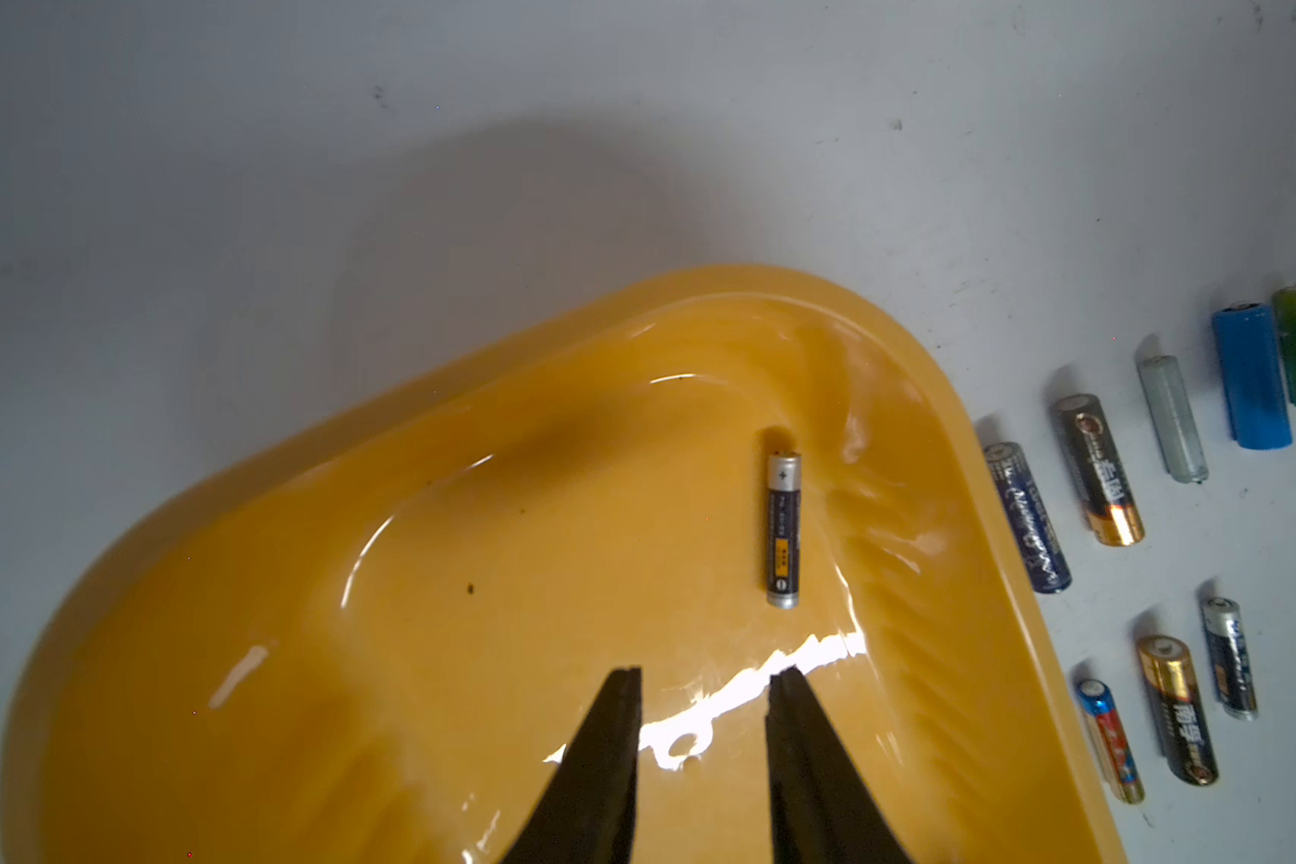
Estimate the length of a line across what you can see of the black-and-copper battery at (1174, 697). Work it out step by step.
Real size ~ 5.3 cm
Edge pixels: (1159, 635), (1196, 784)
Size in the image = sqrt((1196 - 1159)**2 + (784 - 635)**2) = 154 px
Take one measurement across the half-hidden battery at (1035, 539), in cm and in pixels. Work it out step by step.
Real size ~ 5.1 cm
Edge pixels: (998, 443), (1056, 592)
Size in the image = sqrt((1056 - 998)**2 + (592 - 443)**2) = 160 px
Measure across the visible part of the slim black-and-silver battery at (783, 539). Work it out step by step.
Real size ~ 4.4 cm
Edge pixels: (783, 608), (784, 452)
Size in the image = sqrt((784 - 783)**2 + (608 - 452)**2) = 156 px
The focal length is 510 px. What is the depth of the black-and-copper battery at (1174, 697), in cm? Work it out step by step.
Distance from the camera = focal length * real size / size in the image = 510 * 5.3 / 154 = 17.6 cm
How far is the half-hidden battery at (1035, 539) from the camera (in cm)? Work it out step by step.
Distance from the camera = focal length * real size / size in the image = 510 * 5.1 / 160 = 16.3 cm
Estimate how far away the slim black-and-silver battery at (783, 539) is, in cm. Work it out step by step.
Distance from the camera = focal length * real size / size in the image = 510 * 4.4 / 156 = 14.4 cm
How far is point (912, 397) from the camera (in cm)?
10.0
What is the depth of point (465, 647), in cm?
14.1
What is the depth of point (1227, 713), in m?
0.197
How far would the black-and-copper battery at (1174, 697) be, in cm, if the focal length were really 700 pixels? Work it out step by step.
Distance from the camera = focal length * real size / size in the image = 700 * 5.3 / 154 = 24.1 cm
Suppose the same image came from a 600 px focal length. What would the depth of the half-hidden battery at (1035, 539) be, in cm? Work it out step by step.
Distance from the camera = focal length * real size / size in the image = 600 * 5.1 / 160 = 19.1 cm
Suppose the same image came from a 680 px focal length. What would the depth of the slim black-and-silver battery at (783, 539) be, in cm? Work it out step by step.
Distance from the camera = focal length * real size / size in the image = 680 * 4.4 / 156 = 19.2 cm
